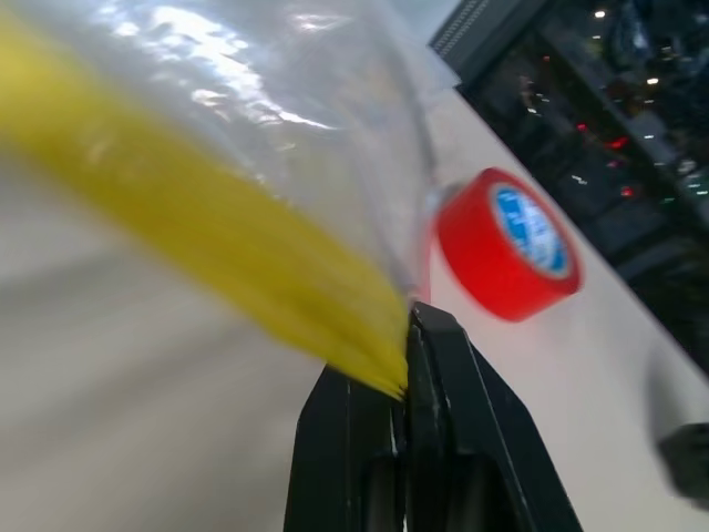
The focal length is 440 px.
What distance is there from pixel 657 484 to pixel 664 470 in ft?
0.082

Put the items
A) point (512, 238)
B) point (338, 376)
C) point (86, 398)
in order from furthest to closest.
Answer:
1. point (512, 238)
2. point (86, 398)
3. point (338, 376)

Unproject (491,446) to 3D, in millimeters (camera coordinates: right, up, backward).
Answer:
(20, -25, -59)

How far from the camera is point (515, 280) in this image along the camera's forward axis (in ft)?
0.946

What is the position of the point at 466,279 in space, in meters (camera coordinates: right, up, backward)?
(0.082, -0.009, -0.303)

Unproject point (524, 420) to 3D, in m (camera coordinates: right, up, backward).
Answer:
(0.026, -0.023, -0.064)

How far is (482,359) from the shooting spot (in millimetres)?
72

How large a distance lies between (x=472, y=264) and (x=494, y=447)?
24.9cm

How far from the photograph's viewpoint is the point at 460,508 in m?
0.061

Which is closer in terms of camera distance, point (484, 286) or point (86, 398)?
point (86, 398)

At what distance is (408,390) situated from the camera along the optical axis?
2.70 inches

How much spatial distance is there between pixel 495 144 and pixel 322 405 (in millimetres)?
506

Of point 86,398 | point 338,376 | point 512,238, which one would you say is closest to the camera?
point 338,376

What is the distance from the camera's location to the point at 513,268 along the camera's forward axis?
28.5 cm

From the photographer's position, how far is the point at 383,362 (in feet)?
0.231

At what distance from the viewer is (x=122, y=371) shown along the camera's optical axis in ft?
0.476

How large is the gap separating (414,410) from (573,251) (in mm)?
323

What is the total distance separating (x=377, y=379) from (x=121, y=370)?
0.112 metres

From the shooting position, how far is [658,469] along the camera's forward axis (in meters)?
0.322

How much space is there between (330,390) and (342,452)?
0.034ft

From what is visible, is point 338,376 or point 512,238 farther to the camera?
point 512,238

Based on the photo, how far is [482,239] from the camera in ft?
0.964
